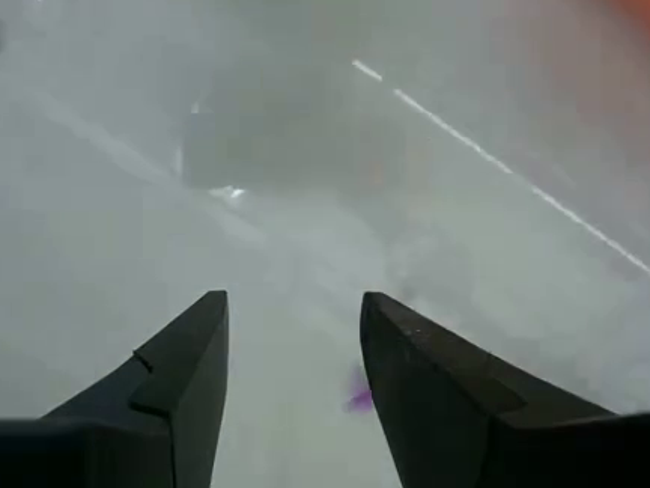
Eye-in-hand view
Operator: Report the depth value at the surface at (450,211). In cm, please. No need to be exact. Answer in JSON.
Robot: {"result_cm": 23}
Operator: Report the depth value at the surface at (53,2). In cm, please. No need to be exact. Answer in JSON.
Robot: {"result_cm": 19}
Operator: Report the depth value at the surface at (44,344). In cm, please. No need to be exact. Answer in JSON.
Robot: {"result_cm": 23}
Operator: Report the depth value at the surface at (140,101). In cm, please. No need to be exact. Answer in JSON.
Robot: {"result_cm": 20}
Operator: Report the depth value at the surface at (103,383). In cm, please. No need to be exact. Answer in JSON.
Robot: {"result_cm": 6}
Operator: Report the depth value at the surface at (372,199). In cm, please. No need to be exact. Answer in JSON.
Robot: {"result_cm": 23}
